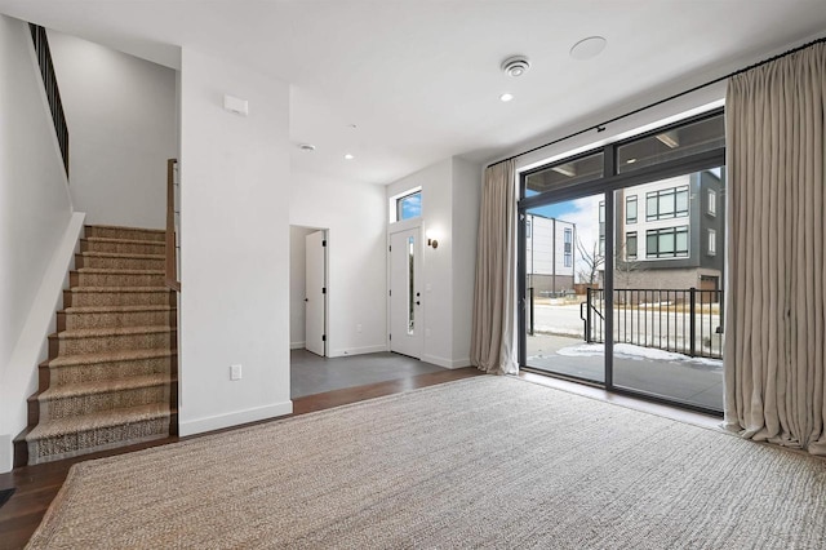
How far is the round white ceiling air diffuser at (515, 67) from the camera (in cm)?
297.1
